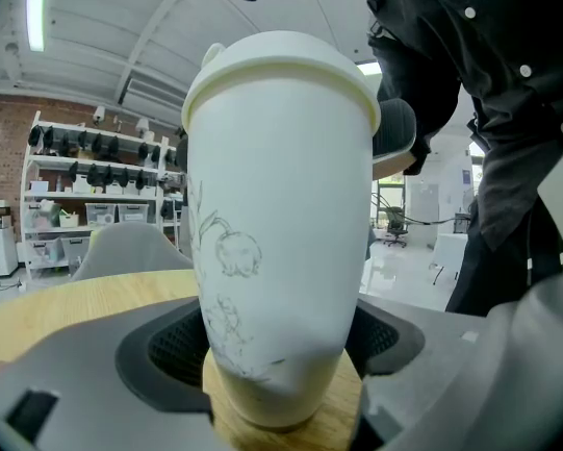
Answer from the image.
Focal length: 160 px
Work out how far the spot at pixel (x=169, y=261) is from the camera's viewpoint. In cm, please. ~54.7cm.
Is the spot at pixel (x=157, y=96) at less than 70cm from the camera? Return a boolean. False
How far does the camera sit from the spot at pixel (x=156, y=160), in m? ~1.987m.
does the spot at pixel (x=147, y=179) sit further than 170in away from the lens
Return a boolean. False
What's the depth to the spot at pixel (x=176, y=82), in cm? ~165.0cm.
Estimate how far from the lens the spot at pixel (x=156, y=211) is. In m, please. ~2.119m.
